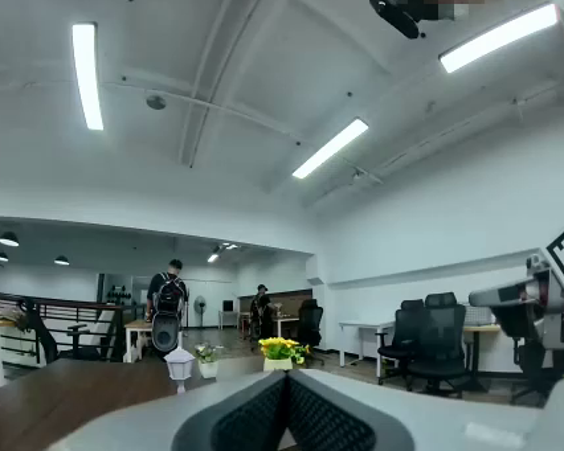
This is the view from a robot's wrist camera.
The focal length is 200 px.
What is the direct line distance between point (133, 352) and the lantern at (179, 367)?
364 cm.

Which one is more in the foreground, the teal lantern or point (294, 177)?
No teal lantern in view, so I can't say.

